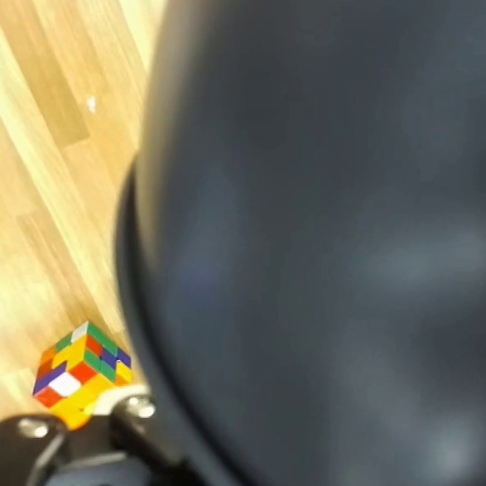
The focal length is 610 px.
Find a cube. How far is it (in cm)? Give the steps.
Location: (83, 372)
Opposite edges: (43, 404), (115, 343)
Apparent span = sqrt((115 - 43)^2 + (404 - 343)^2) = 94 px
Actual span: about 7.5 cm
Distance = focal length * actual span / apparent span = 610 * 7.5 / 94 = 48.7 cm
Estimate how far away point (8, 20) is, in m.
0.39
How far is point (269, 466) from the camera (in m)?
0.08
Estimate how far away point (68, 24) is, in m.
0.40
